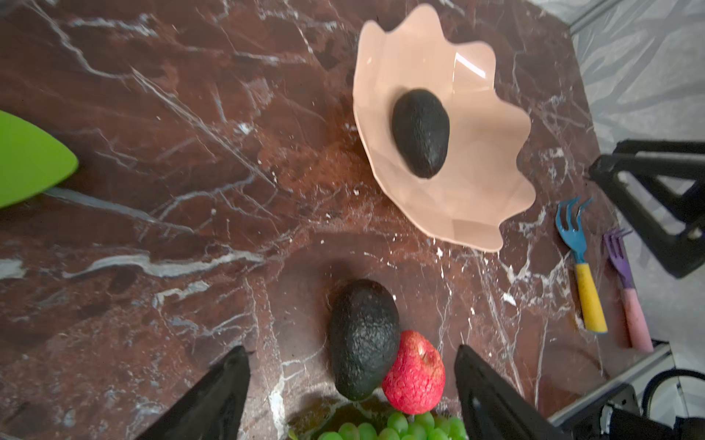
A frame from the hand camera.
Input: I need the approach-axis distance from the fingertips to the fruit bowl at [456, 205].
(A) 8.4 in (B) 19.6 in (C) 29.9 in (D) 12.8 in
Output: A
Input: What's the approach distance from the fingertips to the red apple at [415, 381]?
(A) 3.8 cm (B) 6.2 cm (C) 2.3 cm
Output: B
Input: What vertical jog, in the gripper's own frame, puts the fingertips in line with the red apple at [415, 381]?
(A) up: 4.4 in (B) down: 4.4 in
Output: B
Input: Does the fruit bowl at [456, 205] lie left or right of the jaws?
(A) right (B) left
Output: A
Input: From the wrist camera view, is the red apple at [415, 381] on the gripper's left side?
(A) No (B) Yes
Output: A
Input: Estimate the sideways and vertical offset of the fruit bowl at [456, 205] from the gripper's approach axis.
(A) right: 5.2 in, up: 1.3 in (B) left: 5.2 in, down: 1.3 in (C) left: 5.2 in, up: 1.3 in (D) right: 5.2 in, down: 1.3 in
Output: D
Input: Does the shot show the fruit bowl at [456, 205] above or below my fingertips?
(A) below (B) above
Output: B
